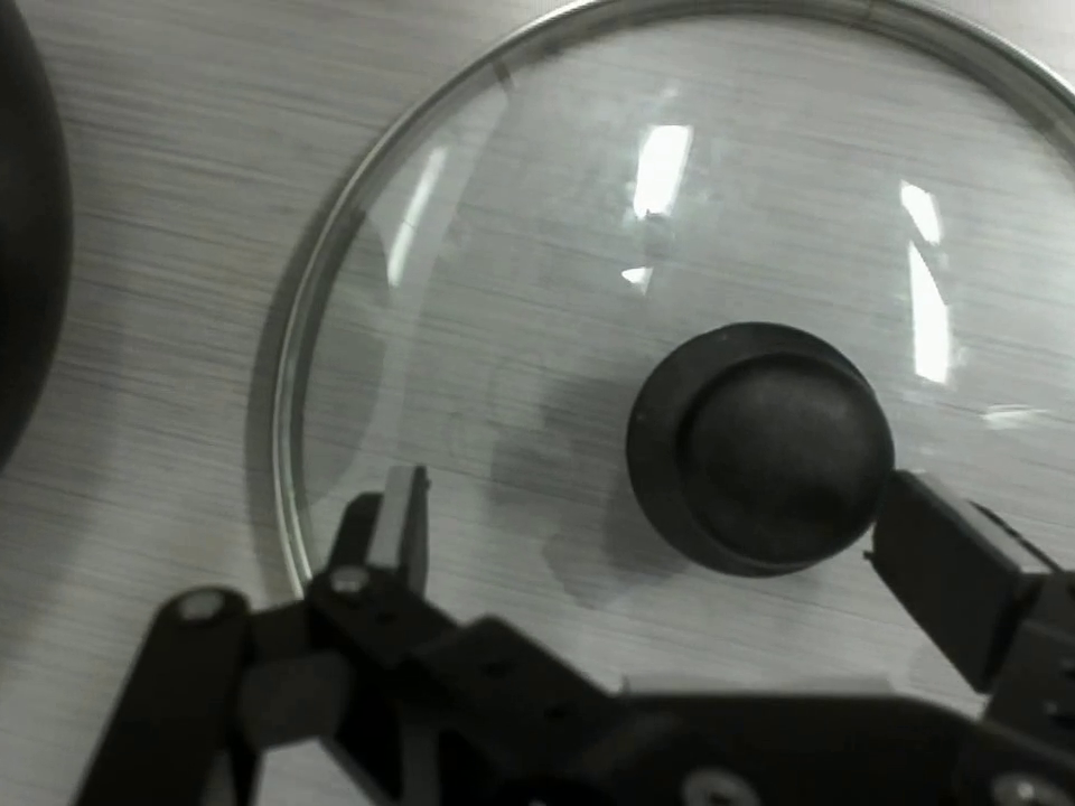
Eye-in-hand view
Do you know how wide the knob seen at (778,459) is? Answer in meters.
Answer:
Best guess: 0.057 meters.
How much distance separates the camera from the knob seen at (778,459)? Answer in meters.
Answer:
The depth is 0.178 meters.
